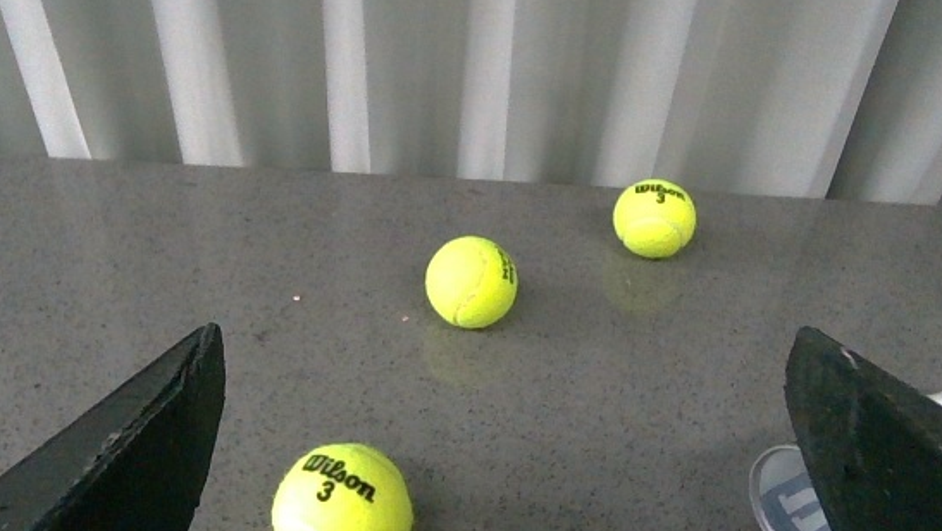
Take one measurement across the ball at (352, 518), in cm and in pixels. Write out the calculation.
Physical size ≈ 6.6 cm
Edges: (272, 518), (412, 518)
Size in pixels = 412 − 272 = 140 px
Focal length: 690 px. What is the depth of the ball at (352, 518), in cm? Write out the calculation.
Depth = focal length × physical size ÷ size in pixels = 690 × 6.6 ÷ 140 = 32.5 cm
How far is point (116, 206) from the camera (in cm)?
62.5
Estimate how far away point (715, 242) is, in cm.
63.6
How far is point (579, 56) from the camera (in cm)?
65.5
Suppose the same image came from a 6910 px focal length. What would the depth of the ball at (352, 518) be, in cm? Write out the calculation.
Depth = focal length × physical size ÷ size in pixels = 6910 × 6.6 ÷ 140 = 325.8 cm
